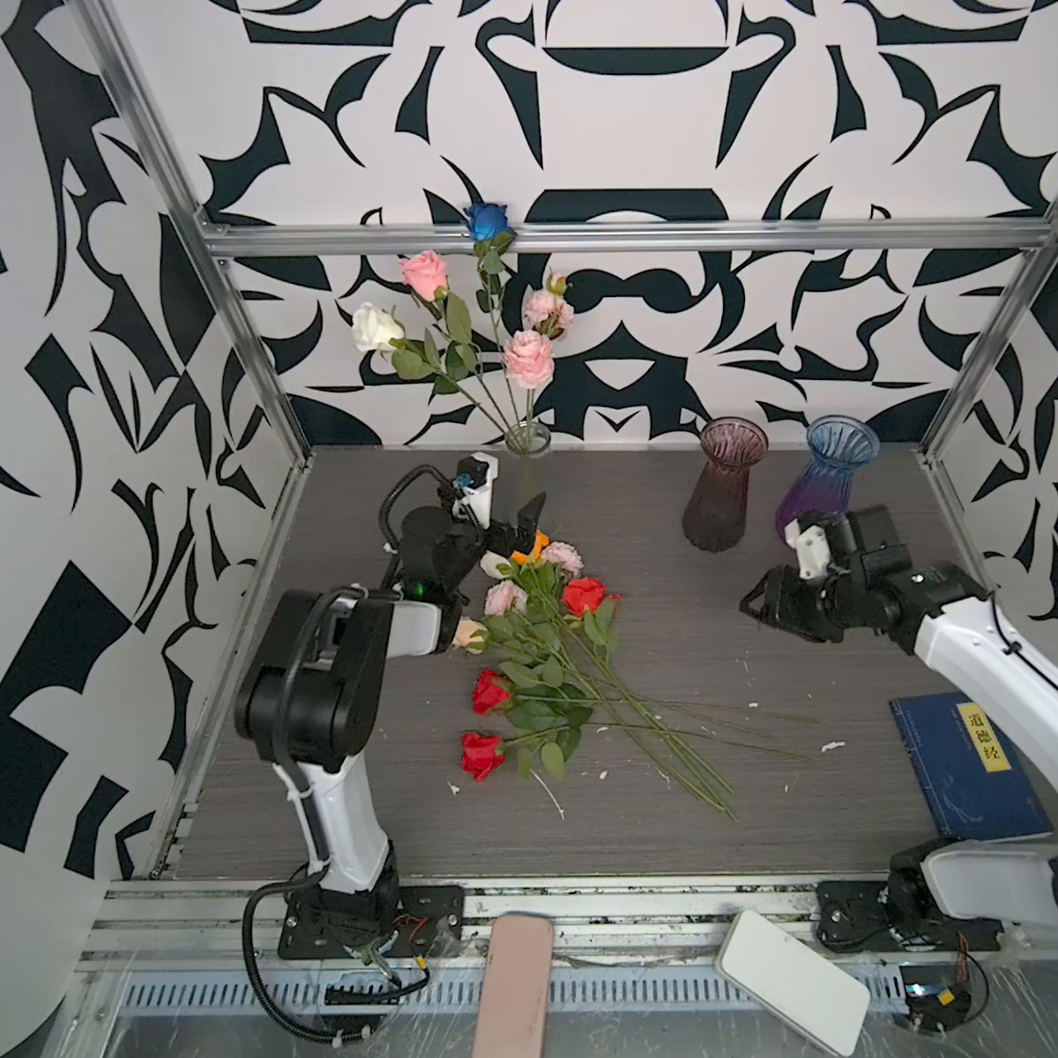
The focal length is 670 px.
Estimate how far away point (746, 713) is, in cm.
92.1
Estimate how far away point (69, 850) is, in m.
0.72
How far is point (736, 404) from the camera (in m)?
1.22
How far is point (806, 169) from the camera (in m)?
0.91
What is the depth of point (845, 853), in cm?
80.6
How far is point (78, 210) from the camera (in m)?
0.75
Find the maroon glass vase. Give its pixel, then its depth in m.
(719, 495), 1.013 m
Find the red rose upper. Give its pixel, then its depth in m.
(583, 596), 0.978 m
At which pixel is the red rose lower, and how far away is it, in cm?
(480, 754), 83.8 cm
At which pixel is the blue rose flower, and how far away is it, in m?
(489, 224), 0.884 m
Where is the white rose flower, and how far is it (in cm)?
(375, 328), 76.6 cm
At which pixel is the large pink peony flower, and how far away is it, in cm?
(528, 355), 88.1 cm
